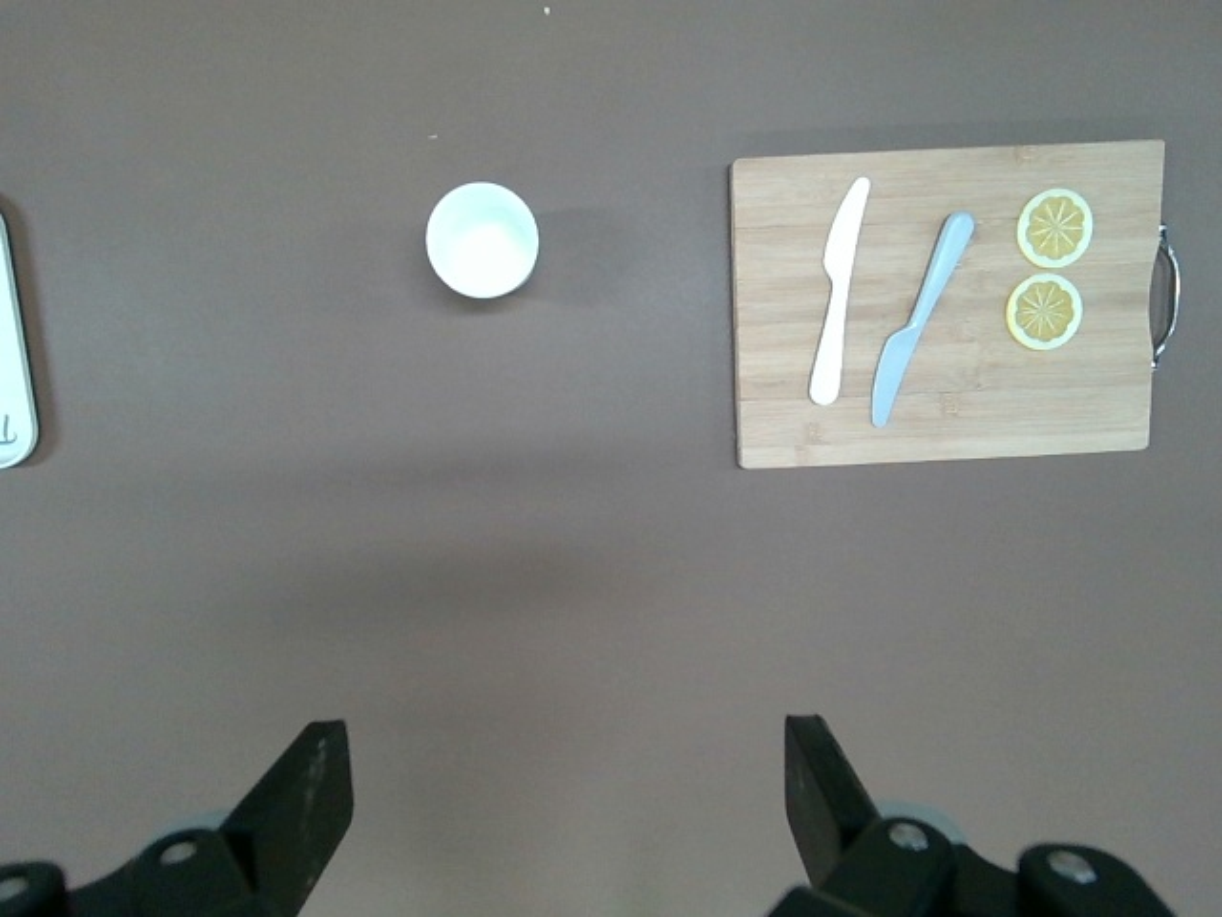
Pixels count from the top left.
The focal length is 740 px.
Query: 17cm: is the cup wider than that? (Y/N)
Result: N
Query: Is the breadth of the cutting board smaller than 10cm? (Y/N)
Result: N
